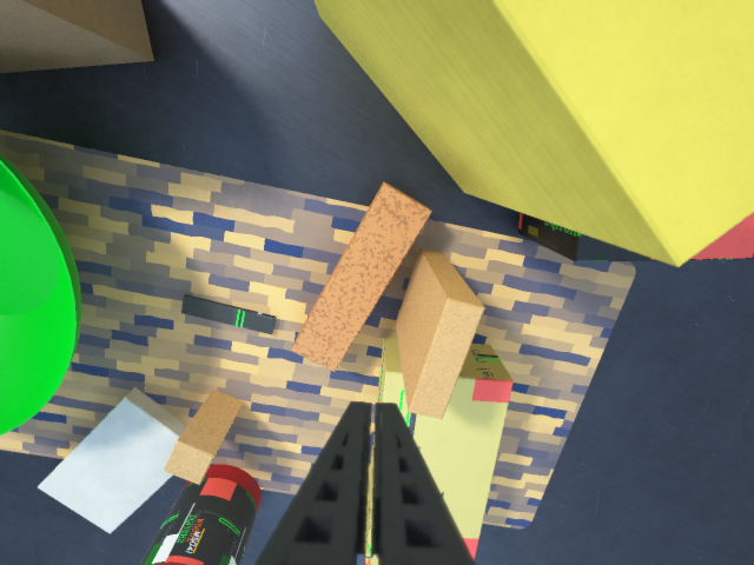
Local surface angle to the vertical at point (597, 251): 90°
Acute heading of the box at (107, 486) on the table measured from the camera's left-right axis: 44°
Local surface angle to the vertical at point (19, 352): 45°
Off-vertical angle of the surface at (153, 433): 90°
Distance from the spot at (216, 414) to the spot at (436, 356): 7.5 inches
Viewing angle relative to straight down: 17°
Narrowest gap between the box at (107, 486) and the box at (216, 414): 0.6 inches
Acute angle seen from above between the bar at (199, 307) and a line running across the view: 15°
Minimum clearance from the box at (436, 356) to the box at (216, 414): 5.4 inches
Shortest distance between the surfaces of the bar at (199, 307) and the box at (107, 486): 3.1 inches
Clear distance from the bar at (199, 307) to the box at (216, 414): 2.3 inches
